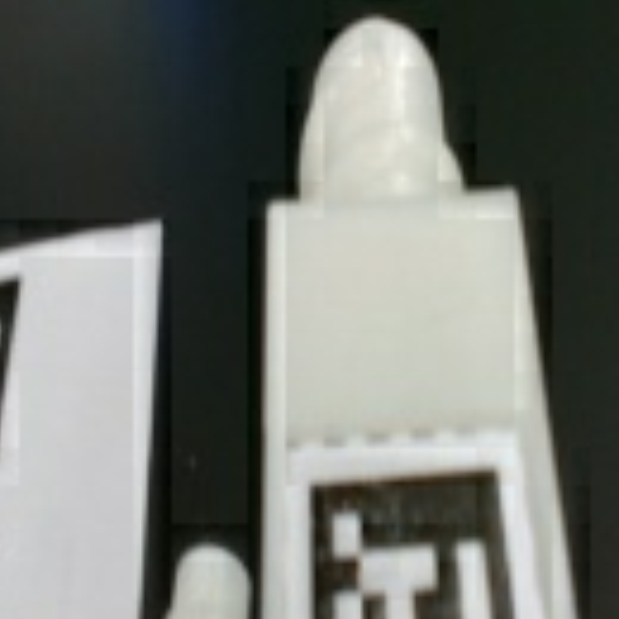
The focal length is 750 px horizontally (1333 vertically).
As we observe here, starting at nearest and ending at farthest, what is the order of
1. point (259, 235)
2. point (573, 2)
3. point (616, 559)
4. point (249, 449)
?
point (616, 559), point (249, 449), point (259, 235), point (573, 2)

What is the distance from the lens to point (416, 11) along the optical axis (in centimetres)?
33.1

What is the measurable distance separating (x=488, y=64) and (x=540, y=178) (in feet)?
0.15

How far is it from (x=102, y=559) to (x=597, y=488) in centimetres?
15.1

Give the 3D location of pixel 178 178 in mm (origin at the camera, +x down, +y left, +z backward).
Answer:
(-29, 51, -302)

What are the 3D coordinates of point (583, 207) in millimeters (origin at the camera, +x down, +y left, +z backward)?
(-21, -101, -271)

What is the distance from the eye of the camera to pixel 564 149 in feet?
0.93

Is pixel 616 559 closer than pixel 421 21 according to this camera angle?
Yes

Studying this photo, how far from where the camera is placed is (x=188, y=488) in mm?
241

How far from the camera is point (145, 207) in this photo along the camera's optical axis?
29.8 centimetres

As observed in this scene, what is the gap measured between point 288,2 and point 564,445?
0.581 feet

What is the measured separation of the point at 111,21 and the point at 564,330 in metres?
0.22

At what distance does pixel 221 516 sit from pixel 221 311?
50 mm

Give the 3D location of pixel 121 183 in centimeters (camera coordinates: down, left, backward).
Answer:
(-2.8, 7.4, -30.5)

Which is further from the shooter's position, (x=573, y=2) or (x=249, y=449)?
(x=573, y=2)

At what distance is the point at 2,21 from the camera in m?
0.36

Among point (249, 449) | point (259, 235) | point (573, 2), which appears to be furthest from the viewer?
point (573, 2)

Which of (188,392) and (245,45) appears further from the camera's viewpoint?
(245,45)

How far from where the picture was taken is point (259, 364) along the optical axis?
258mm

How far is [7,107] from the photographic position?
0.33 metres

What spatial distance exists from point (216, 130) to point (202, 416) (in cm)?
8.5

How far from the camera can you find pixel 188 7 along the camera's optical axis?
35.1cm

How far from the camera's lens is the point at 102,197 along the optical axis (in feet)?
0.99
